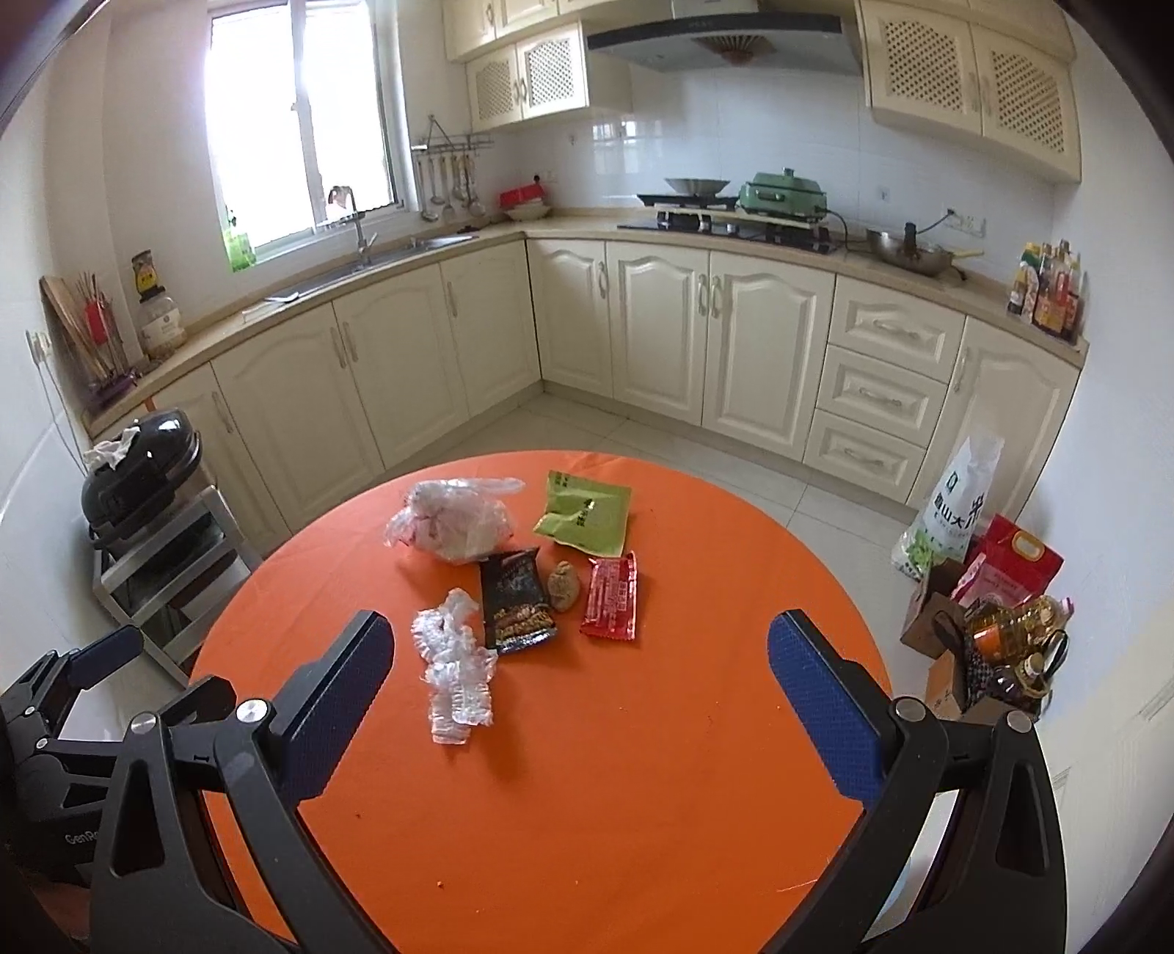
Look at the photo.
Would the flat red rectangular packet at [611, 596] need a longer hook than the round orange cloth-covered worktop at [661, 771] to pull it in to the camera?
Yes
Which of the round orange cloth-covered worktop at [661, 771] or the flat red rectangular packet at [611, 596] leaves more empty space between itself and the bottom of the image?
The flat red rectangular packet
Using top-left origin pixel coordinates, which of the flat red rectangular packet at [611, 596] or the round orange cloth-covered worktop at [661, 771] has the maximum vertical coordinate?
The round orange cloth-covered worktop
